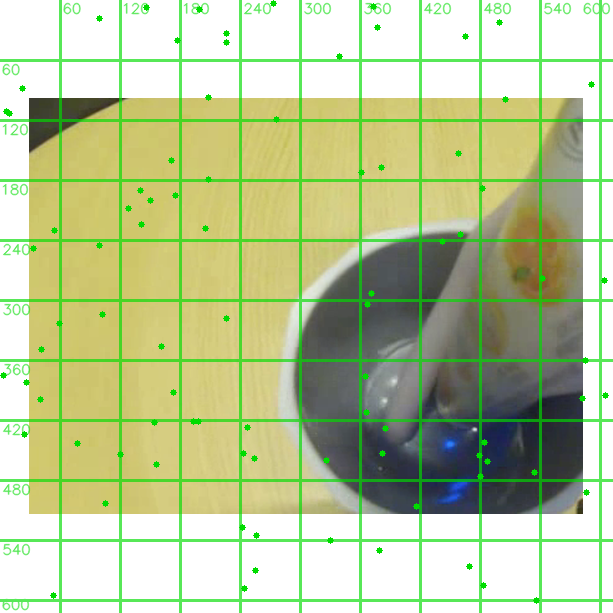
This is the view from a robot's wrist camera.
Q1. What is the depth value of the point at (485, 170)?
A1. 0.255 metres

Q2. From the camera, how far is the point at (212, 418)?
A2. 0.224 metres

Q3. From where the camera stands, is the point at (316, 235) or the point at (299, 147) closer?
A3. the point at (316, 235)

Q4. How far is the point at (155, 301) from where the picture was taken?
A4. 0.271 metres

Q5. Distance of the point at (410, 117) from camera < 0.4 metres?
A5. yep

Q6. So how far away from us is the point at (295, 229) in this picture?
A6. 0.263 metres

